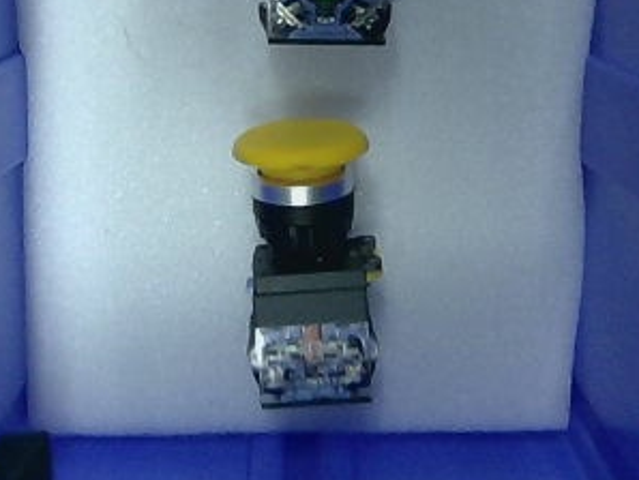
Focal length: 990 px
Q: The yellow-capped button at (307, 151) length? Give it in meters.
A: 0.038 meters
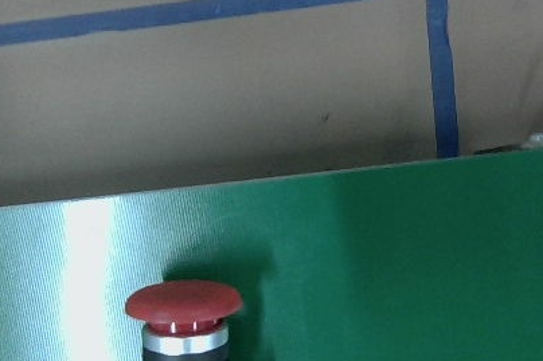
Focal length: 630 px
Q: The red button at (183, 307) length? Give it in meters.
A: 0.039 meters
